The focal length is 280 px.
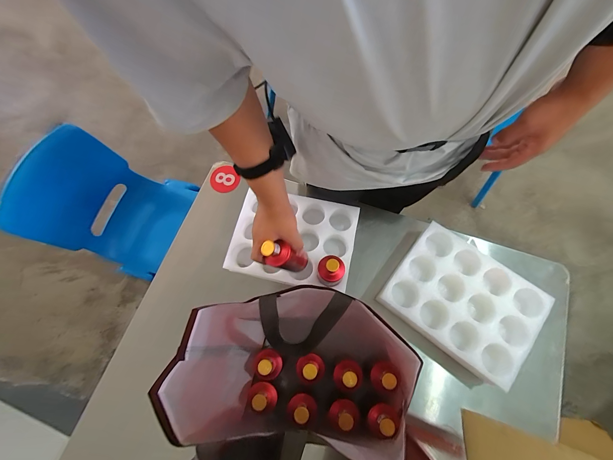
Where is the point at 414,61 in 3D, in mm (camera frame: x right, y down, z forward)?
(76, -120, 197)

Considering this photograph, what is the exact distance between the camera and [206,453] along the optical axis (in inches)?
12.91

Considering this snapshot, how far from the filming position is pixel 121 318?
1.100 m

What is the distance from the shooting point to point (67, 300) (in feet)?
3.548

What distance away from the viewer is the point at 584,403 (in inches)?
35.26

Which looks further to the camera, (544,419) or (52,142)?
(52,142)

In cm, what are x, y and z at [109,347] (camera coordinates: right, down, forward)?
(-74.4, 44.4, 104.6)

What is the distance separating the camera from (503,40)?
187 mm

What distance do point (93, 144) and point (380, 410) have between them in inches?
37.93

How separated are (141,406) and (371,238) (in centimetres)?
64.1

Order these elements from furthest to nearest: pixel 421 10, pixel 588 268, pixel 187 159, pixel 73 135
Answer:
pixel 187 159, pixel 588 268, pixel 73 135, pixel 421 10

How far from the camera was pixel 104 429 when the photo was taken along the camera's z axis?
571 millimetres

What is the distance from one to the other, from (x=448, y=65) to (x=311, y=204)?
0.467m

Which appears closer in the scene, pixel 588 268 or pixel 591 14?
pixel 591 14

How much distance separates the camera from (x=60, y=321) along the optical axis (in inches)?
41.65

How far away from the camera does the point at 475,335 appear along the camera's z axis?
51.8 cm

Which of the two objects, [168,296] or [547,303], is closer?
[547,303]

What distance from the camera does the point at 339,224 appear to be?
2.142ft

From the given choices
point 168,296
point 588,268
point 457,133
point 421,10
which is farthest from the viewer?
point 588,268

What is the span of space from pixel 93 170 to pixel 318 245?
71.0cm

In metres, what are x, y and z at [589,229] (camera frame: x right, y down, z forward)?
(1.097, -0.003, 1.075)

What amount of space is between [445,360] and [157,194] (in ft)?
3.112

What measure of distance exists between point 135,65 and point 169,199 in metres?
0.788
